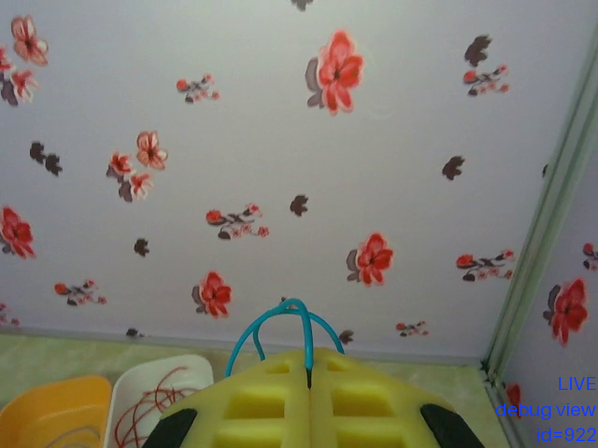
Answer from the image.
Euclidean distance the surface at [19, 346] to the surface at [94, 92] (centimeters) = 57.6
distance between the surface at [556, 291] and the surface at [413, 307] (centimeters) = 24.7
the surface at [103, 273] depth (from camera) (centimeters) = 76.3
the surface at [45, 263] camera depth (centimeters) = 76.4
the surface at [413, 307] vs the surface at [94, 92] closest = surface at [94, 92]
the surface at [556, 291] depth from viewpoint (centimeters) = 59.8
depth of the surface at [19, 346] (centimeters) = 77.4
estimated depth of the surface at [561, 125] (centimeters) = 56.3
